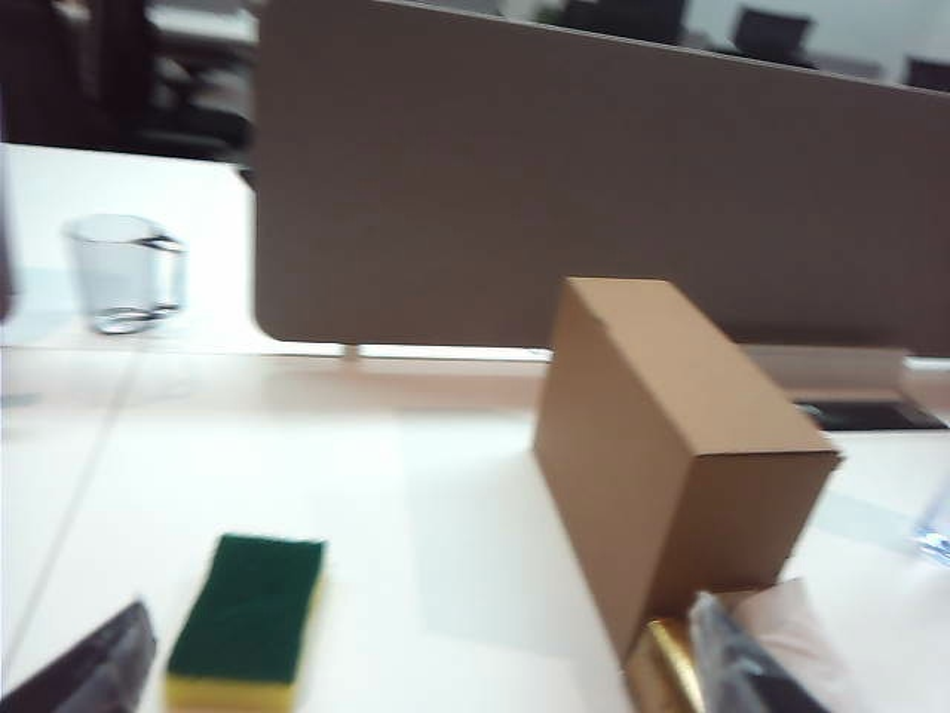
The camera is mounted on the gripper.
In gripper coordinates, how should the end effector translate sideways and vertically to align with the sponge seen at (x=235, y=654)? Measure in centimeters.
13.2 cm to the left, 24.5 cm down
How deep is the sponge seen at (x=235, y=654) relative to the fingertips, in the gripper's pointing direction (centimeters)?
18.2 cm
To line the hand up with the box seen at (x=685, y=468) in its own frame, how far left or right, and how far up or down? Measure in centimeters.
11.3 cm to the right, 14.7 cm down
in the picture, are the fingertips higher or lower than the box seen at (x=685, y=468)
lower
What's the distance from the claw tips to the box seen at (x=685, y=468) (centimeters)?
29.0 cm
